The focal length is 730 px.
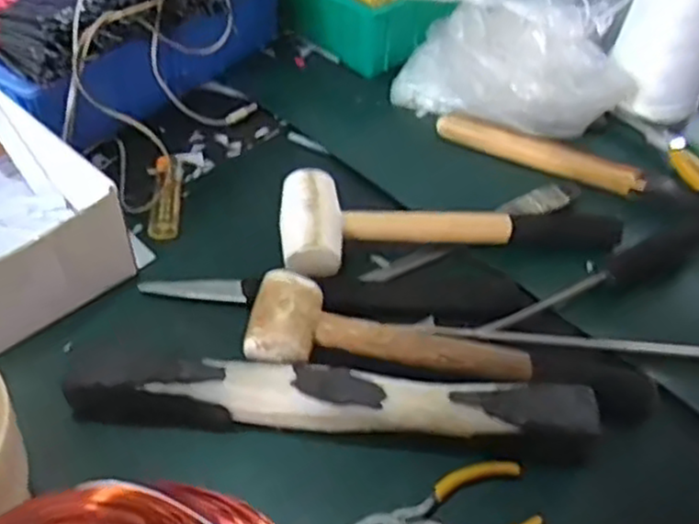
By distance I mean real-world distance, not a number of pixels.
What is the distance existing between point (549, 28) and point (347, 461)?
0.47 meters

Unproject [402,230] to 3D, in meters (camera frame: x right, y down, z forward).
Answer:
(0.040, -0.024, 0.550)

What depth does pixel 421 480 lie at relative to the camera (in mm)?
440

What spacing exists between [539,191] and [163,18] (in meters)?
0.34

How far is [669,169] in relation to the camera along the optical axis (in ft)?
2.07

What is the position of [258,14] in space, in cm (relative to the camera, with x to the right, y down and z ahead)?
(-9.0, -24.7, 72.5)

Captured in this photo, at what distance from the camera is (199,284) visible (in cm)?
52.5

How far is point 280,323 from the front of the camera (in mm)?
458

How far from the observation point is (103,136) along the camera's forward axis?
632mm

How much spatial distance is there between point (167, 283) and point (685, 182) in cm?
43.2

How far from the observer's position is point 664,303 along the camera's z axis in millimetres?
540

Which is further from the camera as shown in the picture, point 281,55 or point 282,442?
point 281,55

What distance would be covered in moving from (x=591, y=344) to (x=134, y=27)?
423 mm

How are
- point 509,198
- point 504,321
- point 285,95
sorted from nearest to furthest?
point 504,321, point 509,198, point 285,95

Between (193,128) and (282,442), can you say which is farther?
(193,128)

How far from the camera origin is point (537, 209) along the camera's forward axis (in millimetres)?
586

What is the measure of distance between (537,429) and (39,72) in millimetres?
435

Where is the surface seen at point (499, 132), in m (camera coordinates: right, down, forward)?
(0.132, -0.114, 0.642)

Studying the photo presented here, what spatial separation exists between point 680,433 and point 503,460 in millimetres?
122

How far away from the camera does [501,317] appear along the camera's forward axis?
1.681 ft

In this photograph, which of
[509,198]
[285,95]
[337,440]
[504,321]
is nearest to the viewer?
[337,440]

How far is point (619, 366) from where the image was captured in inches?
18.98

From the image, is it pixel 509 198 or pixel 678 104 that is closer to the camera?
pixel 509 198
